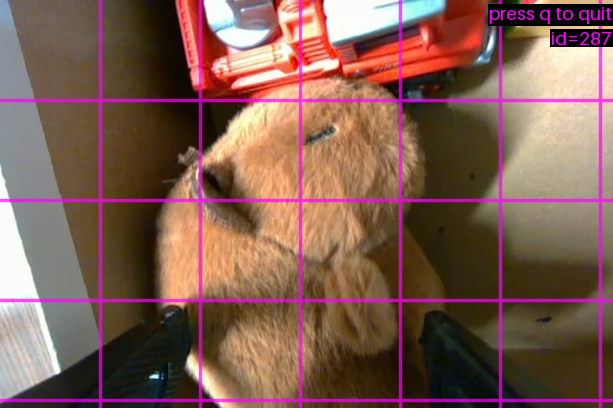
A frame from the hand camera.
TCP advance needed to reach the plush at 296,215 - 0.7 centimeters
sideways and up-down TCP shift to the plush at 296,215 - 0.1 centimeters to the left, then 3.1 centimeters up
